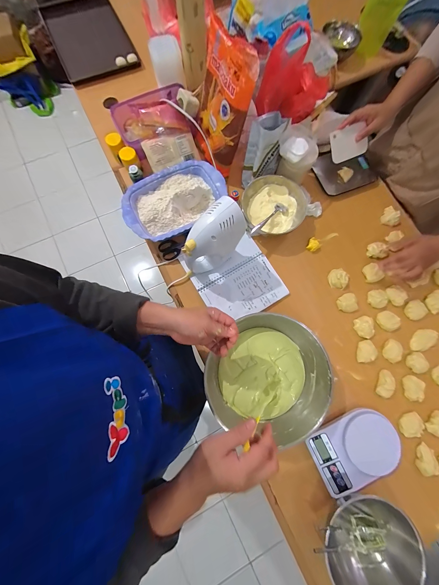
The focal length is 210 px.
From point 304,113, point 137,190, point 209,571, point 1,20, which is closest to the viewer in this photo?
point 137,190

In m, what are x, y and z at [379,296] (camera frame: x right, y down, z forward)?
(0.423, 0.009, 0.557)

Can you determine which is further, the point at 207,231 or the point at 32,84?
the point at 32,84

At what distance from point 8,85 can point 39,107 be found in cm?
17.6

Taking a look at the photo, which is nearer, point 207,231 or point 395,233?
point 207,231

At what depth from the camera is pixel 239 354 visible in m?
0.496

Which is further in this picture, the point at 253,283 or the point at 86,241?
the point at 86,241

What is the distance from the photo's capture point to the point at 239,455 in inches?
10.31

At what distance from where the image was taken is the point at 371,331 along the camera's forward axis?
0.546 metres

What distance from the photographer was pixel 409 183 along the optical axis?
59.6cm

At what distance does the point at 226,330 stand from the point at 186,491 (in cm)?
20.6

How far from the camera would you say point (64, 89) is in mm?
1552

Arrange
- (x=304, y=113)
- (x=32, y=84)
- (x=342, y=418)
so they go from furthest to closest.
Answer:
(x=32, y=84)
(x=304, y=113)
(x=342, y=418)

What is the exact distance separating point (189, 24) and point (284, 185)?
0.440 meters

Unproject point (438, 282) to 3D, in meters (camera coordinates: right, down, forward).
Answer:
(0.620, -0.030, 0.593)

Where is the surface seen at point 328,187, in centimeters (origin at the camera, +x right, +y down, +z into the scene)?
(32.6, -31.8, 63.3)

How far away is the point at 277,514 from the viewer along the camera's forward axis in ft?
1.556

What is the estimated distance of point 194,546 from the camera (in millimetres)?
1194

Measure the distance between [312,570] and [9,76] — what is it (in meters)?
2.779

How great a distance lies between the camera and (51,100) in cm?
155.4

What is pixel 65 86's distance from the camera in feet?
5.032

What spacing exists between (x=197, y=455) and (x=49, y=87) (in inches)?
94.04

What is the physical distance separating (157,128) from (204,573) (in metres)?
1.970
